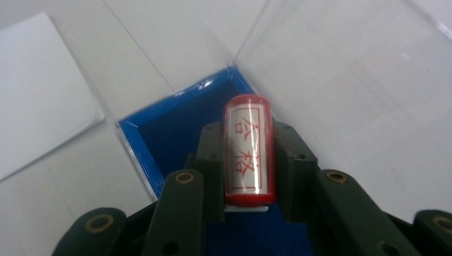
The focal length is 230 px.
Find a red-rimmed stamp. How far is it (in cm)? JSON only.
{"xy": [245, 153], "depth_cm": 8.8}
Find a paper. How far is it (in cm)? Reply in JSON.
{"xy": [43, 91], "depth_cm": 15.5}
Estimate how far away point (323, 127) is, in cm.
16.4
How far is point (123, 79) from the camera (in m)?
0.166
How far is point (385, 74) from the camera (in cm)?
18.6
